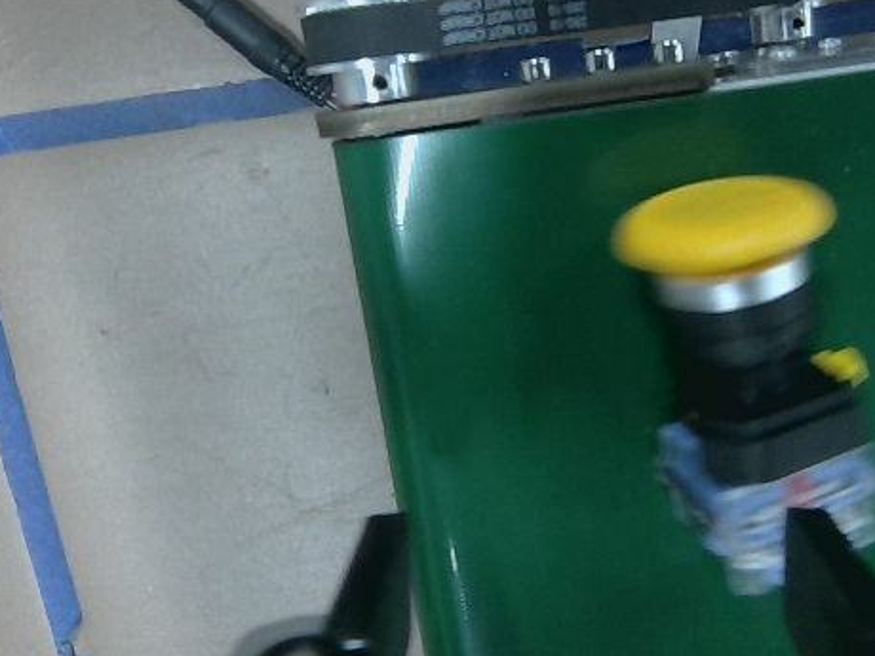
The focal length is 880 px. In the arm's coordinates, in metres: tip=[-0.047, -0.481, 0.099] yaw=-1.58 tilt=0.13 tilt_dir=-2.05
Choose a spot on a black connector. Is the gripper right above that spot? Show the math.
Black connector: at (263, 46)
Going straight down, the gripper lands at: (561, 465)
Gap right in the picture ≈ -0.069 m
Gap up in the picture ≈ 0.095 m
Picture right, in the arm's axes = (cos(yaw), sin(yaw)) = (cos(-1.58), sin(-1.58)) = (-0.009, -1.000)
Picture up, in the arm's axes = (-sin(yaw), cos(yaw)) = (1.000, -0.009)
Move = gap right × picture right + gap up × picture up = -0.069 × (-0.009, -1.000) + 0.095 × (1.000, -0.009) = (0.096, 0.068) m
New position = tip + move = (-0.047, -0.481) + (0.096, 0.068) = (0.049, -0.413) m
Length of the move = √(0.096² + 0.068²) = 0.118 m
Lined up (within 0.02 m)? 0.118 ≥ 0.02, so no
